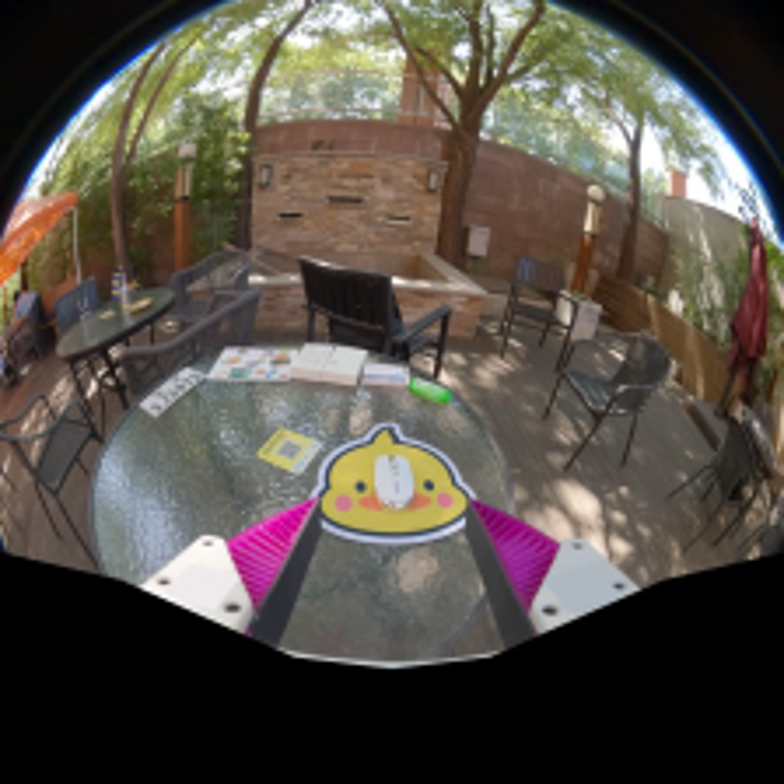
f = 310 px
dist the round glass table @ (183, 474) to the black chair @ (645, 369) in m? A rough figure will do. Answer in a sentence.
The direct distance between the round glass table @ (183, 474) and the black chair @ (645, 369) works out to 2.03 meters.
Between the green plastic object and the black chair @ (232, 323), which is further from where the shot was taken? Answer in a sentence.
Between the black chair @ (232, 323) and the green plastic object, the object deeper in the scene is the black chair.
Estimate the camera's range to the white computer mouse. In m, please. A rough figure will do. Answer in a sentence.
The picture puts the white computer mouse at a depth of 0.41 meters.
